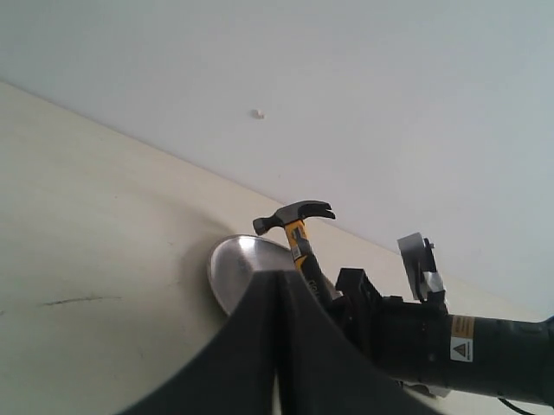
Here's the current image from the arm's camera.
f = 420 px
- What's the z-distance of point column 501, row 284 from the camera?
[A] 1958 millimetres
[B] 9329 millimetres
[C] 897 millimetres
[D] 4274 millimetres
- C
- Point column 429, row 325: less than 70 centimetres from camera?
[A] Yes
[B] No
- A
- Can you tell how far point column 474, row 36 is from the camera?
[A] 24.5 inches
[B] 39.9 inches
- A
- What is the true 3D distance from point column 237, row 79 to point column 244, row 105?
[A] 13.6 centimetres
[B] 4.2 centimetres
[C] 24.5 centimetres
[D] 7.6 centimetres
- B
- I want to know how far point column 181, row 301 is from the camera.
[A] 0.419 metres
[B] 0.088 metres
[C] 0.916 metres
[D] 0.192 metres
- A
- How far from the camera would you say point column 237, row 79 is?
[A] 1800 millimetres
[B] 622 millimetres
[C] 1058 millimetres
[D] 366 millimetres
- B
